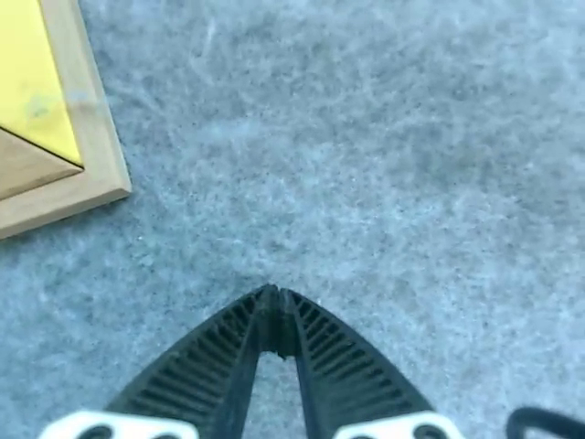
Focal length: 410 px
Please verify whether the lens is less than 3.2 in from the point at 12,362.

nope

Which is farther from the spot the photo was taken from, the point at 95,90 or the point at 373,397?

point at 95,90

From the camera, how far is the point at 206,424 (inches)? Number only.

3

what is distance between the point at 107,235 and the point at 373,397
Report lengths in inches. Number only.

4

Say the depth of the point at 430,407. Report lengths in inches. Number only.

3

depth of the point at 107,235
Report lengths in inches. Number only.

5

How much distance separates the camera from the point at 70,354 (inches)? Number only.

5

